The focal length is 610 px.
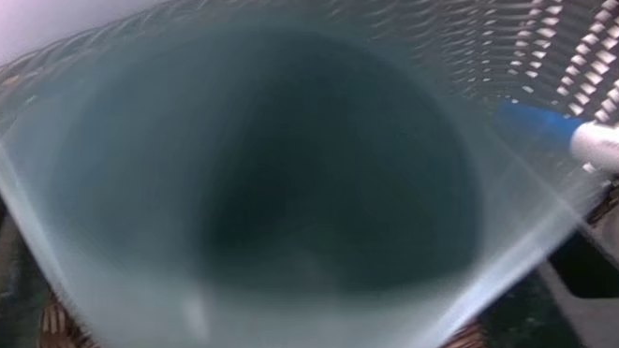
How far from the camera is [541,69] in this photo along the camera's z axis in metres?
0.29

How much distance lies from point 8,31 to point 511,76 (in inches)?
8.81

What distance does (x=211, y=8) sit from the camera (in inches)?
8.28

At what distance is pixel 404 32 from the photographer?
0.838ft

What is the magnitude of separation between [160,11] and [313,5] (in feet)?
0.19

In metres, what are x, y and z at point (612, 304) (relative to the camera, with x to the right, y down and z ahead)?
(0.041, 0.018, 0.094)

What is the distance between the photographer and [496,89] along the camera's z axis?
0.990 feet

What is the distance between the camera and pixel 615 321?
0.09m

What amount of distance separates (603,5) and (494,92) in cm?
5.7

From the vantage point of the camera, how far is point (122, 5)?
19.4cm

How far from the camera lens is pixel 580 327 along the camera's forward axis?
3.52 inches

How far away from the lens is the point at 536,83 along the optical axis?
0.976 ft

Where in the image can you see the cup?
(255, 248)

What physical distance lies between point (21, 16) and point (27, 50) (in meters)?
0.01

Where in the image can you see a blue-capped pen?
(573, 137)

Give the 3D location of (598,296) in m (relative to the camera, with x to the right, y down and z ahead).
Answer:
(0.042, 0.018, 0.101)
